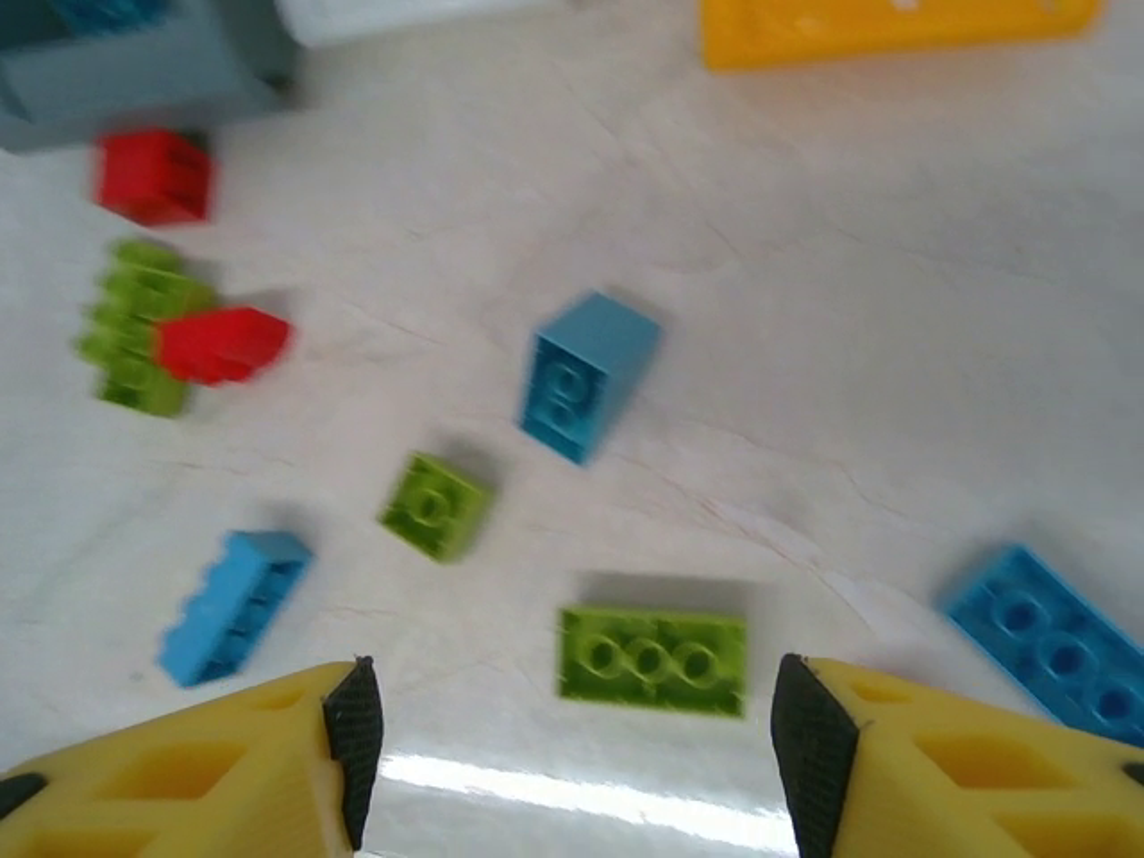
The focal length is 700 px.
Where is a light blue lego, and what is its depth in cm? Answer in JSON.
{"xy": [594, 353], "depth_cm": 23.8}
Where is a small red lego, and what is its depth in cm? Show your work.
Position in the image: (156, 174)
Endpoints: (154, 129), (154, 226)
Span in pixels = 226 - 129 = 97 px
Physical span: about 4.5 cm
Depth = focal length * physical span / span in pixels = 700 * 4.5 / 97 = 32.5 cm
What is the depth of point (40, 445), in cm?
35.0
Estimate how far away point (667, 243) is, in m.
0.273
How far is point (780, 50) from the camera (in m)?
0.238
